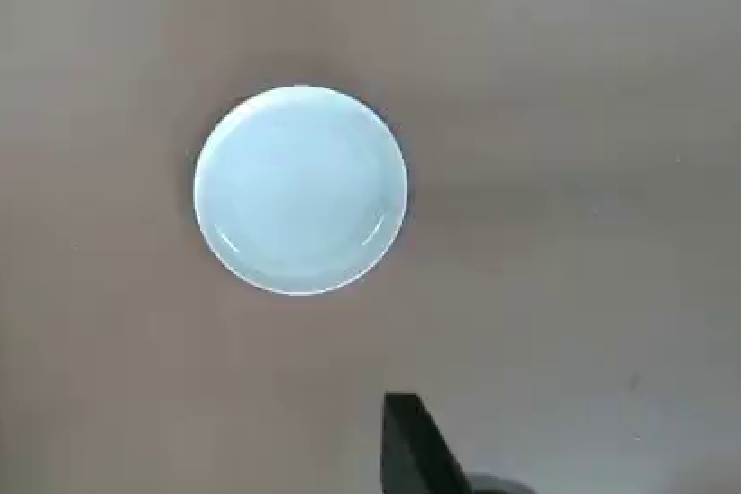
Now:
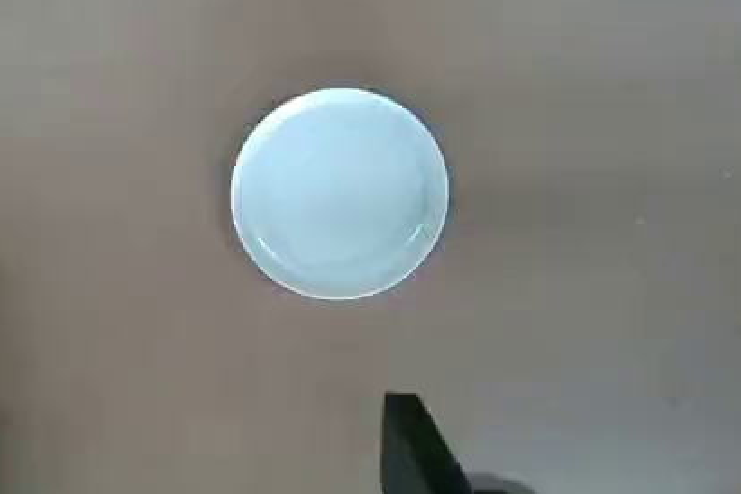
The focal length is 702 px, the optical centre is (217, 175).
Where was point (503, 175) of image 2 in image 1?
[461, 167]
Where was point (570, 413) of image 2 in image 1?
[534, 399]
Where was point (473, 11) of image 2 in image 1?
[426, 7]
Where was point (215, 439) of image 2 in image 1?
[187, 436]
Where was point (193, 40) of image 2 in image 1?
[153, 42]
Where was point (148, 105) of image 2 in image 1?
[110, 107]
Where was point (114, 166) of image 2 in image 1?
[78, 169]
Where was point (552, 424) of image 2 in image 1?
[517, 410]
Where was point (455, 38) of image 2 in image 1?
[409, 34]
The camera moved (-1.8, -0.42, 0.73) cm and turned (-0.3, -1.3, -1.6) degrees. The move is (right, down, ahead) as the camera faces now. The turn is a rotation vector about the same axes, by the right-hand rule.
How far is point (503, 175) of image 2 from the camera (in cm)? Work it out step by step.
In image 1: (461, 167)
Lens distortion: small
Without the rotation = (461, 167) rotated by (0.3, 1.3, 1.6) degrees = (479, 170)
Disparity in x = 479 - 503 = -24 px
Pixels from centre = 479 - 217 = 262 px
Depth = (focal length · move right - pixels from centre · move ahead) / disparity = (702 · (-1.8) - 262 · 0.73) / (-24) = (-1263.6 - 191.26) / (-24) = -1454.86 / (-24) = 60.6 cm
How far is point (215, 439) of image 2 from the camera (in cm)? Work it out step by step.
In image 1: (187, 436)
Lens distortion: small
Without the rotation = (187, 436) rotated by (0.3, 1.3, 1.6) degrees = (196, 431)
Disparity in x = 196 - 215 = -19 px
Pixels from centre = 196 - 217 = -21 px
Depth = (focal length · move right - pixels from centre · move ahead) / disparity = (702 · (-1.8) - (-21) · 0.73) / (-19) = (-1263.6 - (-15.33)) / (-19) = -1248.27 / (-19) = 65.7 cm
